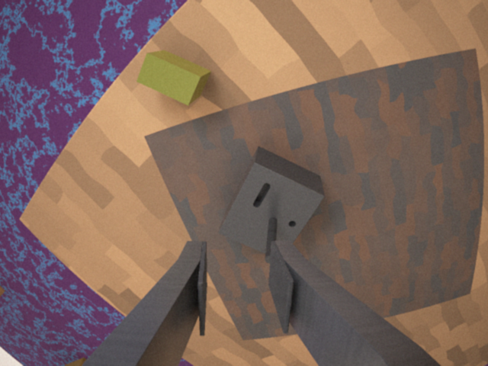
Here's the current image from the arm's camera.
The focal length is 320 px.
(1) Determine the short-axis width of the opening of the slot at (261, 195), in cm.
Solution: 0.7
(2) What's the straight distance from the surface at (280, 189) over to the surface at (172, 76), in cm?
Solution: 14.8
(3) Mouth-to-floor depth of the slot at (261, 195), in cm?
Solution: 1.3
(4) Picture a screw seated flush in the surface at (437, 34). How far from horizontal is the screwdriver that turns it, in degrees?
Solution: 90
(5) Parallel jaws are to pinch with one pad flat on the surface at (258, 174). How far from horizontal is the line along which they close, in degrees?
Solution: 90
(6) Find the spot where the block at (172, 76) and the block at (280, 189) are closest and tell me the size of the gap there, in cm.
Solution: 8.2
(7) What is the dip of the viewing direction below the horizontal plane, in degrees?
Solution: 63
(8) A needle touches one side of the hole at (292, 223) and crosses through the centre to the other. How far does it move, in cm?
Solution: 0.8
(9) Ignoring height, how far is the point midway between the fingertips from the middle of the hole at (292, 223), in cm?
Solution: 9.0
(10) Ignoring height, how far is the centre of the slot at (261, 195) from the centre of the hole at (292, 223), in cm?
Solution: 4.6
